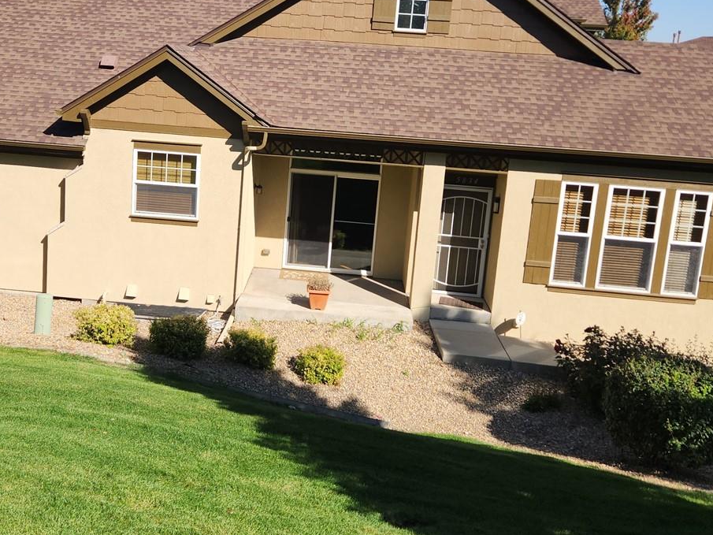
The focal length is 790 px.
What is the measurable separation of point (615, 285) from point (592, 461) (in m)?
5.11

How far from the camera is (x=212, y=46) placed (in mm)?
16918

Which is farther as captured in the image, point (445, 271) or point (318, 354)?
point (445, 271)

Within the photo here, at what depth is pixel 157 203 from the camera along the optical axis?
15305mm

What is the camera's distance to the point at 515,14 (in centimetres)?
1702

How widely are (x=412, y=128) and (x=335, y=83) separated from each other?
81.6 inches

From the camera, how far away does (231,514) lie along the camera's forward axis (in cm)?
708

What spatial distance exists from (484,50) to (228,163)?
20.8ft

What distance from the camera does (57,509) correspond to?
662 centimetres

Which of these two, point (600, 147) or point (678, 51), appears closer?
point (600, 147)

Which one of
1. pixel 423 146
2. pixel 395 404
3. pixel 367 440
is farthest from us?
pixel 423 146

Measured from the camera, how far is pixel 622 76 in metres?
16.9

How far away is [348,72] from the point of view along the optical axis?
16.5 metres

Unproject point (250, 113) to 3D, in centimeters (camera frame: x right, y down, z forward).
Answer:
(-200, -293, 1459)

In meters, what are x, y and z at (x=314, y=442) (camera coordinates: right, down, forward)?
(-0.54, 2.16, 9.94)

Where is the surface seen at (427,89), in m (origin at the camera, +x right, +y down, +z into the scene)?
(1.45, -3.69, 16.25)

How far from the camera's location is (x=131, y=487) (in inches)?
290

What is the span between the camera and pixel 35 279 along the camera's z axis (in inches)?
621

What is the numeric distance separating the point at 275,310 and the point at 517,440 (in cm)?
537

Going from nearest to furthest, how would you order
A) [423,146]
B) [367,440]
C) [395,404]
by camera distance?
[367,440]
[395,404]
[423,146]

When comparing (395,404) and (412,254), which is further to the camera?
(412,254)

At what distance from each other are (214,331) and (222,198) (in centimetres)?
260

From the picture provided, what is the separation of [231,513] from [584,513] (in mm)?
3805
